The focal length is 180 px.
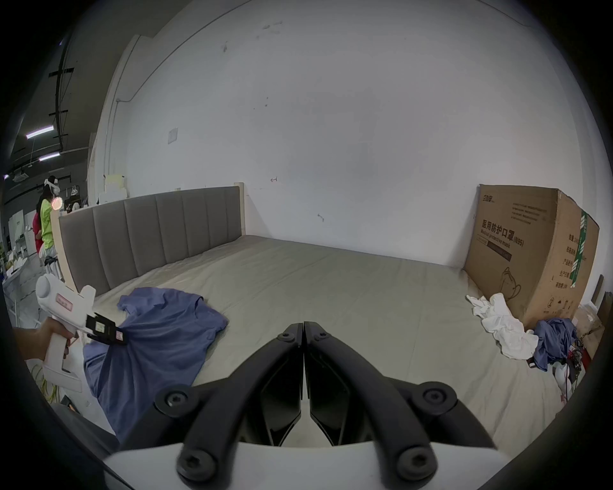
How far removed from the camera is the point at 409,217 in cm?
88.7

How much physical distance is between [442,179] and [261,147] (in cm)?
113.6

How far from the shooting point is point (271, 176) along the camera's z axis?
44.46 inches

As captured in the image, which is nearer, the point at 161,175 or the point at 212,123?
the point at 212,123

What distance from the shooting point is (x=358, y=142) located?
873mm

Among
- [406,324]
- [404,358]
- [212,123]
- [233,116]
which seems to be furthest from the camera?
[212,123]

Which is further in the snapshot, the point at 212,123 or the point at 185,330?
the point at 212,123

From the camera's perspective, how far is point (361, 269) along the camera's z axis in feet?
2.600

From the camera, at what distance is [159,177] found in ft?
5.541

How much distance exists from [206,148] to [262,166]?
2.192ft

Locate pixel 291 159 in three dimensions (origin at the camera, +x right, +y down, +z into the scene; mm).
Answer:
(-91, -538, 1046)

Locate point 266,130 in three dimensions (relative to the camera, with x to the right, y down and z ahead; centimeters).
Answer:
(-27.2, -77.1, 104.7)

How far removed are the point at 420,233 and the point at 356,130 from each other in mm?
675

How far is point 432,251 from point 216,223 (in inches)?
51.00

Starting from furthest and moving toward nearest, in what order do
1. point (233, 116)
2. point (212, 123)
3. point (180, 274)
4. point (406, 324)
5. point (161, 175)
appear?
point (161, 175) → point (212, 123) → point (233, 116) → point (180, 274) → point (406, 324)

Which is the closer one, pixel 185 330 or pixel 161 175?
pixel 185 330

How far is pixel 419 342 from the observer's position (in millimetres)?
372

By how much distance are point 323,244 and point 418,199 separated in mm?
623

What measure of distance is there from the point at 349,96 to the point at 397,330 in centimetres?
115.5

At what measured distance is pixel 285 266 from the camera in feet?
2.653

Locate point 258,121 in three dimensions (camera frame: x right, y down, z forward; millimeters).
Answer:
(-335, -863, 1044)

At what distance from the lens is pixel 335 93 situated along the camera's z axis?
81.7 cm

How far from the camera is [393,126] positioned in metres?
0.772
